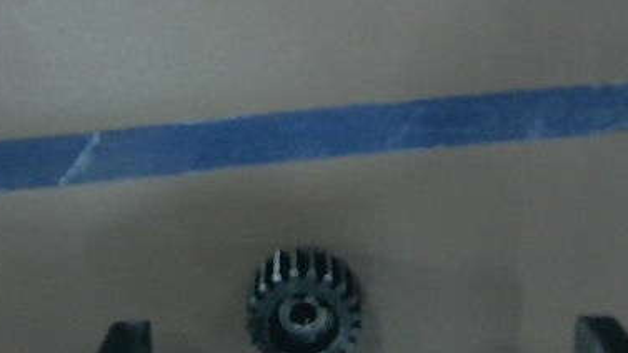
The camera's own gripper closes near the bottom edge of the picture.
which way in the cam pic up or down so the jaws face the small black bearing gear seen at <304, 305>

up

how far left or right do the fingers have to go to be in line with the small black bearing gear seen at <304, 305>
In metres, please. Round it.

left 0.01

Find the distance between the small black bearing gear seen at <304, 305> and the camera. In metres, please. Round it. Digits only.

0.15

